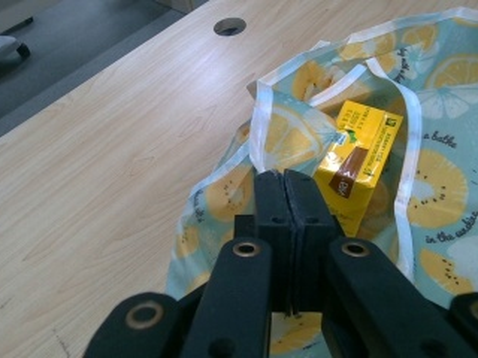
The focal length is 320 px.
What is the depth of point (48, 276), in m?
0.29
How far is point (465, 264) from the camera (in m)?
0.15
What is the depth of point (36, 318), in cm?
27.0
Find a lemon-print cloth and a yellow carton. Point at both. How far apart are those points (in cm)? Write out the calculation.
Lemon-print cloth: at (442, 67), depth ≈ 21.0 cm
Yellow carton: at (351, 164), depth ≈ 19.2 cm
Offset across the image ≈ 9.2 cm
Depth offset = 21.0 - 19.2 = 1.8 cm
Distance = sqrt(offset across the image^2 + depth offset^2) = sqrt(9.2^2 + 1.8^2) = 9.4 cm
